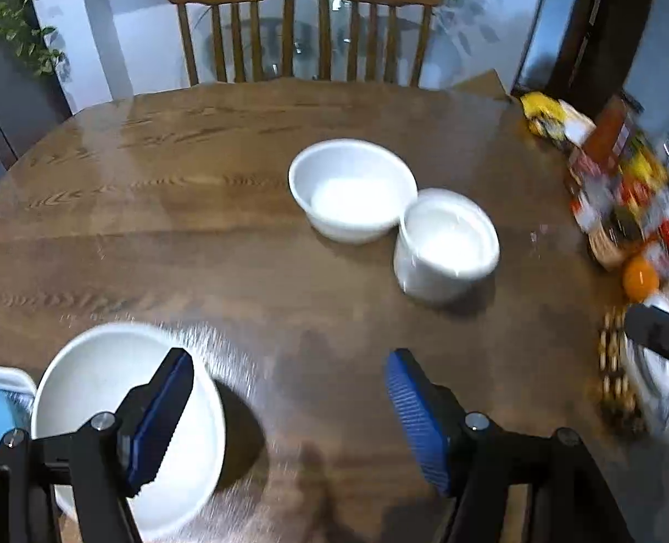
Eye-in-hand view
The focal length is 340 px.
how far is it pixel (379, 481) to pixel (468, 312)
In m, please.
They're about 0.155 meters apart.
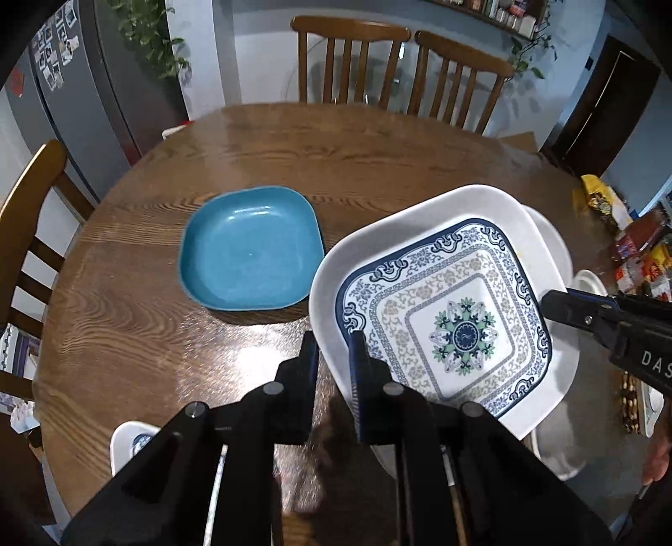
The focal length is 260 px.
how far is it pixel (255, 100) to pixel (302, 193)
In m, please.
They're about 1.132 meters apart.
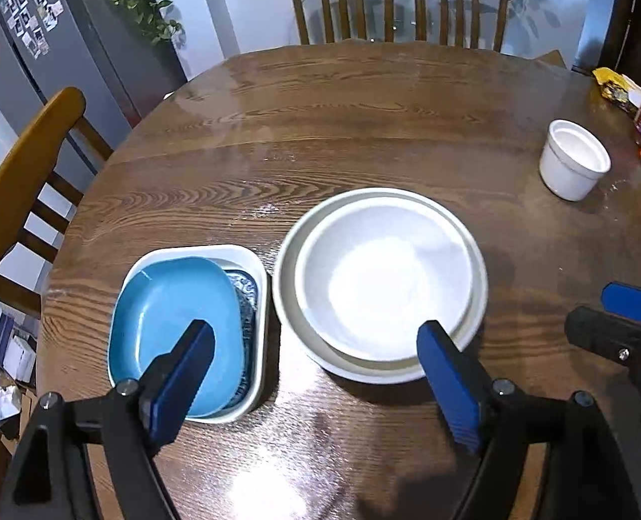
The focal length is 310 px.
how far is it pixel (199, 339) to pixel (171, 342)
In m, please.
They're about 0.148 meters apart.
